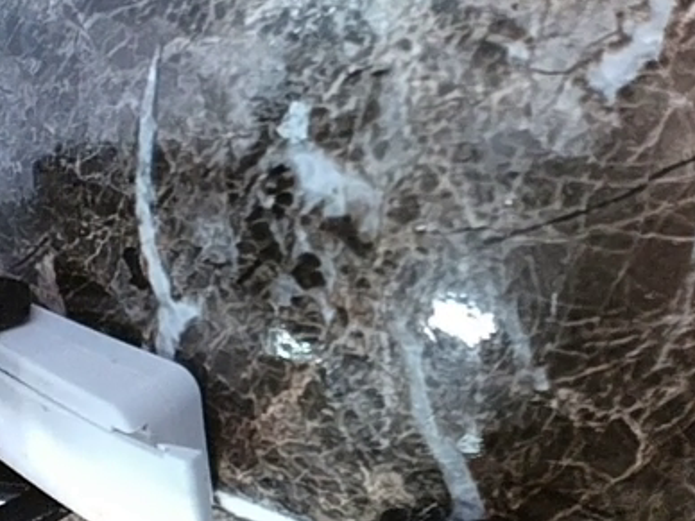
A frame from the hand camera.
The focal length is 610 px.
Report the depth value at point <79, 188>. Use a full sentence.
The range from the camera to point <79, 188> is 11.7 centimetres.
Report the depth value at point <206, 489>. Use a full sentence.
The range from the camera to point <206, 489> is 9.7 centimetres.
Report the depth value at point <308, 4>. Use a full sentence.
The range from the camera to point <308, 4> is 8.3 centimetres.
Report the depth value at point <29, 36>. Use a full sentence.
The range from the camera to point <29, 36> is 11.5 centimetres.
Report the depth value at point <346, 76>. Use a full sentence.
The range from the camera to point <346, 76> is 8.3 centimetres.
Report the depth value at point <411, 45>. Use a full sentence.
The range from the camera to point <411, 45> is 7.8 centimetres.
